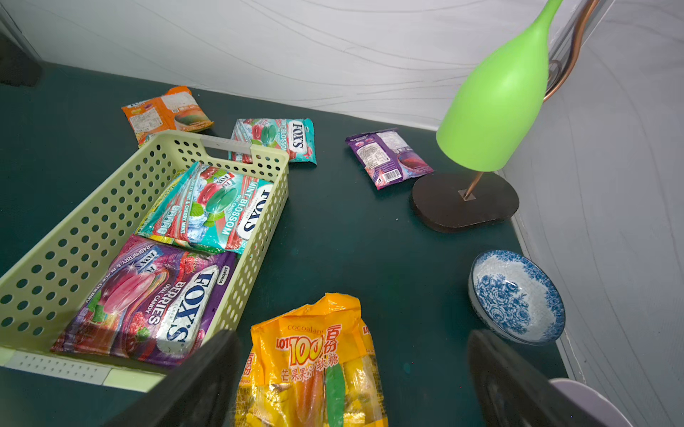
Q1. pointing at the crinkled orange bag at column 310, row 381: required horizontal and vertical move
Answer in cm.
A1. left by 3.9, then down by 15.8

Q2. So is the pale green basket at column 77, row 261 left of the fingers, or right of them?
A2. left

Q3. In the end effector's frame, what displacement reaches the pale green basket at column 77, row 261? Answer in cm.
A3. left by 32.3, then down by 9.0, then forward by 16.1

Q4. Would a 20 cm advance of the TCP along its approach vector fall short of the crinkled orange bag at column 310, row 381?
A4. nope

